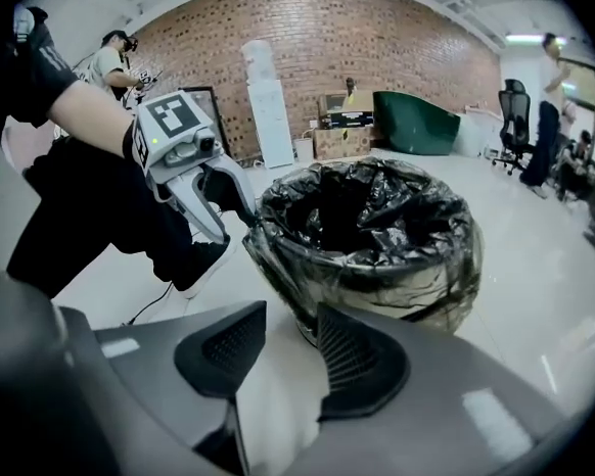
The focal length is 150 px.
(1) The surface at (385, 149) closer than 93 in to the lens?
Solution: yes
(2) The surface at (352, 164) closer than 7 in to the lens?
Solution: no
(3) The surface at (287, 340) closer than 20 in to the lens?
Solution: yes
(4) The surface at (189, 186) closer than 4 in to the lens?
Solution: no
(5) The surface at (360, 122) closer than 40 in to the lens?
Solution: no
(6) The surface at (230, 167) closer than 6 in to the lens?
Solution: no
